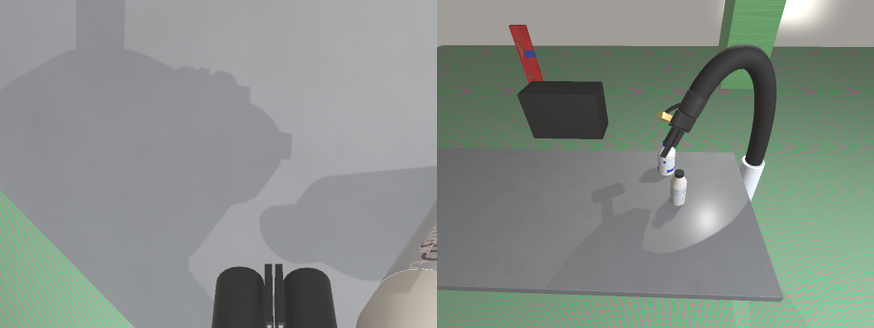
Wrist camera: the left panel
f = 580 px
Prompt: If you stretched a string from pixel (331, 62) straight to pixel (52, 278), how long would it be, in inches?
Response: It comes to 77.5 in.

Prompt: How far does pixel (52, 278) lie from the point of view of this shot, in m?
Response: I'd estimate 2.079 m.

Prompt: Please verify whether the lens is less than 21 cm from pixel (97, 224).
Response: no

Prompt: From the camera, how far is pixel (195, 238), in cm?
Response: About 39.0 cm.

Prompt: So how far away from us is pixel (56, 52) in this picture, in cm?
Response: Roughly 39.1 cm from the viewpoint.

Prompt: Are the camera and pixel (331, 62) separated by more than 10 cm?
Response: yes

